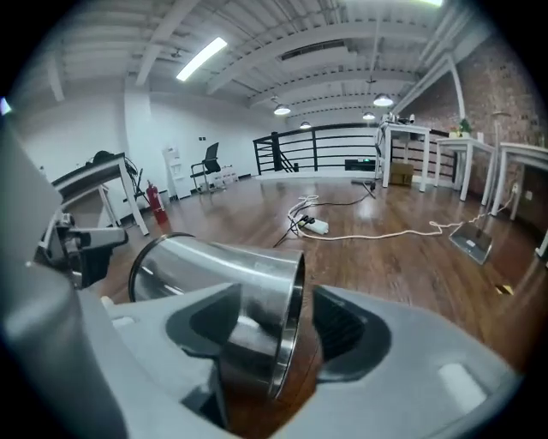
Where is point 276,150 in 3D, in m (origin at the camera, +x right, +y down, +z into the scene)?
(0.005, -2.018, 3.477)

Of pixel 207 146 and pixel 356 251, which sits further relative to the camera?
pixel 207 146

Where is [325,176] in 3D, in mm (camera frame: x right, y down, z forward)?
(966, -861, 2376)

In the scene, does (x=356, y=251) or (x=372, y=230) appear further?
(x=372, y=230)

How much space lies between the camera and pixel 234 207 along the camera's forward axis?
3.856 ft

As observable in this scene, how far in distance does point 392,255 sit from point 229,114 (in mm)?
4887

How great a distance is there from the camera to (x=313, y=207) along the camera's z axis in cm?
92.6

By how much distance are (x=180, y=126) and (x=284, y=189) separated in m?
3.023

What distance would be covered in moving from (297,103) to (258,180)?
4438mm

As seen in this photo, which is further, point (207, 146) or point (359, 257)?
point (207, 146)

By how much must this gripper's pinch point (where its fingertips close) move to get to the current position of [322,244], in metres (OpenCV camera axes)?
(0.202, 0.054, 0.421)

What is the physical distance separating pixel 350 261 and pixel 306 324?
0.887 ft

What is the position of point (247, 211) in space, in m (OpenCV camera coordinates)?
(-0.243, -0.069, 1.031)

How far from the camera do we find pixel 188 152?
8.399 ft

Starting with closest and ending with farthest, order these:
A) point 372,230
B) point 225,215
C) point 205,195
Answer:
point 372,230 < point 225,215 < point 205,195

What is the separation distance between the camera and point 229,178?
352.1 centimetres

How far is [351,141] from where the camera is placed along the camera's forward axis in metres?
4.982

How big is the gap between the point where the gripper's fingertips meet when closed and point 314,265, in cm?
37.1

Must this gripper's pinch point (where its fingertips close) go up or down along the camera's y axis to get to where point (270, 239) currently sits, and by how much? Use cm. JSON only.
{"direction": "down", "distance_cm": 4.3}

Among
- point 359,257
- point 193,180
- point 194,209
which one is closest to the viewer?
point 359,257

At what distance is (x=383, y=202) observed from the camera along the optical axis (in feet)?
2.798

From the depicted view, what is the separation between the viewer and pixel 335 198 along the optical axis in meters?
1.067

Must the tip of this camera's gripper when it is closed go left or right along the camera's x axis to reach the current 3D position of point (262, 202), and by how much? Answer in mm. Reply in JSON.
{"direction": "left", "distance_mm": 129}

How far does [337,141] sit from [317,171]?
4.429 metres

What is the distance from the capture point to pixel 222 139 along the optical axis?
10.775ft

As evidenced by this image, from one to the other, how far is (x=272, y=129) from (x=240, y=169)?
285.6 cm

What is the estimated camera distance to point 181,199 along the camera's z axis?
7.663 feet
